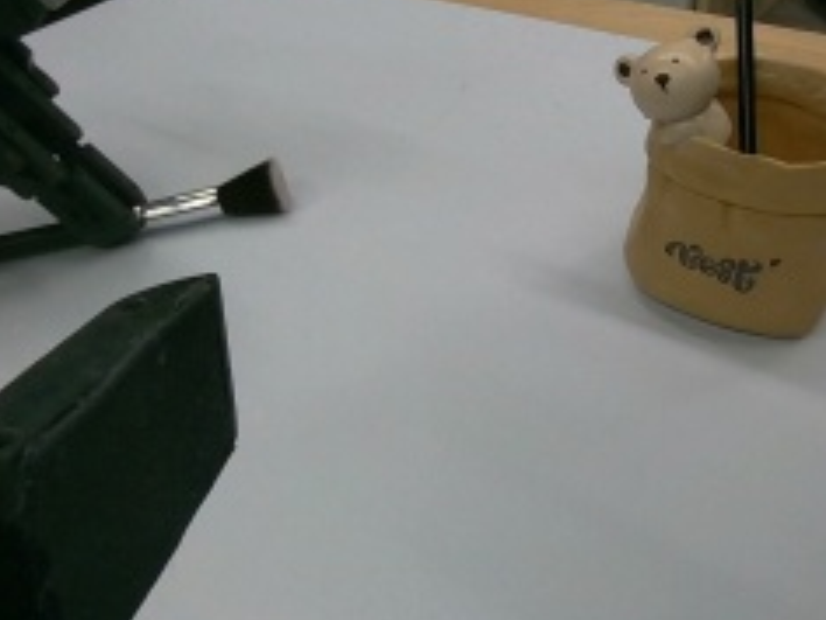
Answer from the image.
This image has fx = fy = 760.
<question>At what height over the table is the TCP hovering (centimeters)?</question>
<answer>approximately 12.9cm</answer>
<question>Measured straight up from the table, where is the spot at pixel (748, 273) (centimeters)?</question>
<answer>approximately 3.3cm</answer>
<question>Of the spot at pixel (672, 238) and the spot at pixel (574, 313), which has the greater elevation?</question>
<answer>the spot at pixel (672, 238)</answer>
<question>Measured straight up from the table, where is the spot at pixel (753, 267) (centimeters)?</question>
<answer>approximately 3.5cm</answer>
